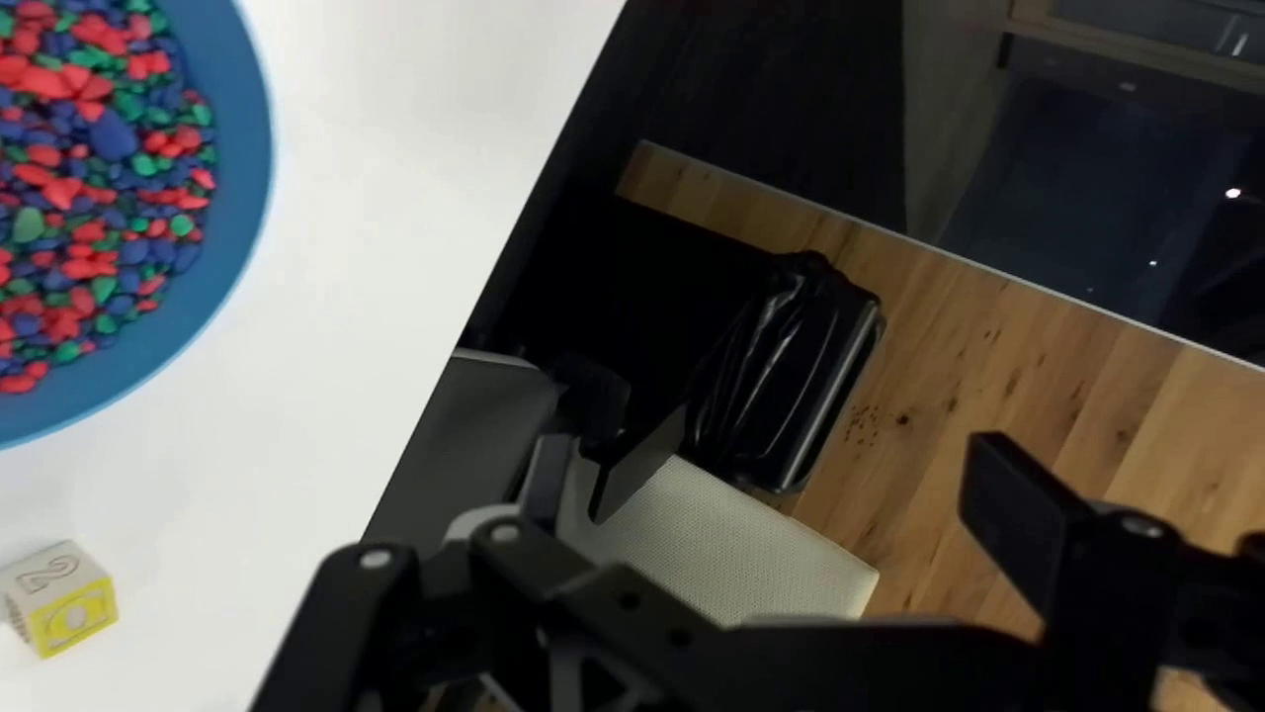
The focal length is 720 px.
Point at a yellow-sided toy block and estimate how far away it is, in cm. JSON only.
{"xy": [72, 608], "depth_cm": 31.4}
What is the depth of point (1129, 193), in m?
4.648
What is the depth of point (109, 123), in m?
0.242
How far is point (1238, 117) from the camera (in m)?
4.118
